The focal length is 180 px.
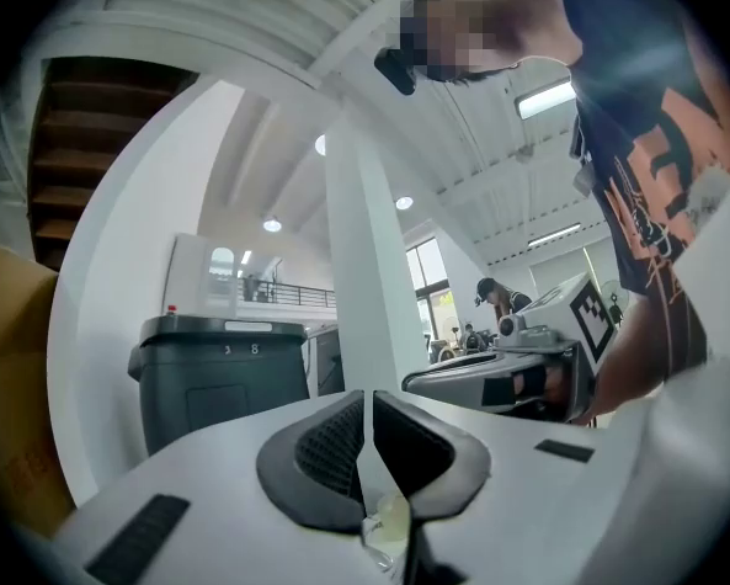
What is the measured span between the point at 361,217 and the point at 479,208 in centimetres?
208.3

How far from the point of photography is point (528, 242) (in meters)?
2.61

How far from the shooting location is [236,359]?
0.43m

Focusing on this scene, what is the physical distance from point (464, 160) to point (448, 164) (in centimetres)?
16.6

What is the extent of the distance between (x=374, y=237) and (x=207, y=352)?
24.39 inches

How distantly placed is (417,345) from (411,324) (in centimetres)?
7.4

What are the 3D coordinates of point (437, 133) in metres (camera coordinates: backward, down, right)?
(-1.235, -1.337, 0.602)

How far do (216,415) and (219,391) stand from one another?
0.07 meters

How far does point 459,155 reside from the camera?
1.41 metres

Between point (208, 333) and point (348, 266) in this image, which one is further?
point (348, 266)

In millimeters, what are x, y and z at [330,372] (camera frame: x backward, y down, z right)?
(-861, 394, -170)

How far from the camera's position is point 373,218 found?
26.62 inches

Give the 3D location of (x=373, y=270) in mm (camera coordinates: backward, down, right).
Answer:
(-624, -75, 29)

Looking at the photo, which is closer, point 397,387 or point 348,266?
point 397,387

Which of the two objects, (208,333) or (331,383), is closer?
(208,333)

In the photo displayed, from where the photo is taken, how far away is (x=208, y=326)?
36.4cm

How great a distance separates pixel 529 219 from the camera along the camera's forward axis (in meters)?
2.13

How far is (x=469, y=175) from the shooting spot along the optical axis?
1.60 meters

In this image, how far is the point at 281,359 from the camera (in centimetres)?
54.5

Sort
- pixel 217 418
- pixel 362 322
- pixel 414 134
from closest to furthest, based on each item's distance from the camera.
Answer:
1. pixel 217 418
2. pixel 362 322
3. pixel 414 134

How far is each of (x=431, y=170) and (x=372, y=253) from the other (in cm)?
153.4

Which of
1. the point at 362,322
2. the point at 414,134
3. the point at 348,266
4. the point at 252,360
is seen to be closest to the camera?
the point at 252,360

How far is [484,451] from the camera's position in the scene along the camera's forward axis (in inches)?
1.60
